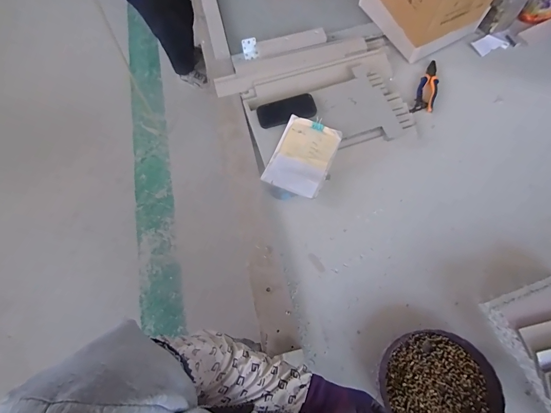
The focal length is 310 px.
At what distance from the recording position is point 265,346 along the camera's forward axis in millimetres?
696

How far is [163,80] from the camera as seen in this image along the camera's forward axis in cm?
209.9

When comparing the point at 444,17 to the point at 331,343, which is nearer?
the point at 331,343

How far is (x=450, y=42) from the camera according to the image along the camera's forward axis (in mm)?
1022

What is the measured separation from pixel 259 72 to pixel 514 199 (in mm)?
825

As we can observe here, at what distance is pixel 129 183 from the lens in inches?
82.94

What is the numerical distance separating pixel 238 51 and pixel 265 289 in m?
0.81

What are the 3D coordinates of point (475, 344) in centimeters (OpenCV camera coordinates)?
(43.1, 29.7, 67.0)

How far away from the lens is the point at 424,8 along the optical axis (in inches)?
32.26

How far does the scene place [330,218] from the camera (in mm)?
823

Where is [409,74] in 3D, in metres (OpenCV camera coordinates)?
(0.423, -0.418, 0.984)

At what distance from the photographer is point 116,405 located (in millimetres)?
197

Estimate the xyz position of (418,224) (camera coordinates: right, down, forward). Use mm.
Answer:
(361, 45, 789)

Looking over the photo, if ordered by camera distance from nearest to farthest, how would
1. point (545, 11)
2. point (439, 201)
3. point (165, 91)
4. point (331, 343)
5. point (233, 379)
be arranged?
point (233, 379), point (331, 343), point (439, 201), point (545, 11), point (165, 91)

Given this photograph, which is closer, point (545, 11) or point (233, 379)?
point (233, 379)

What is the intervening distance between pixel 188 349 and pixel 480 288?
0.68m

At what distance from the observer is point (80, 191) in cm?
207.2

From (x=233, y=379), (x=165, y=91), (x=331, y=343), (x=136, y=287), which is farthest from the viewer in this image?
(x=165, y=91)

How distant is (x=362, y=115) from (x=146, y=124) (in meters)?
1.47

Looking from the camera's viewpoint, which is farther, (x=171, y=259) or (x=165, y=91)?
(x=165, y=91)

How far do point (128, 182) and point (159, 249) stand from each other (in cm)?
71.1

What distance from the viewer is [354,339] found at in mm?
701

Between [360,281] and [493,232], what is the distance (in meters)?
0.36
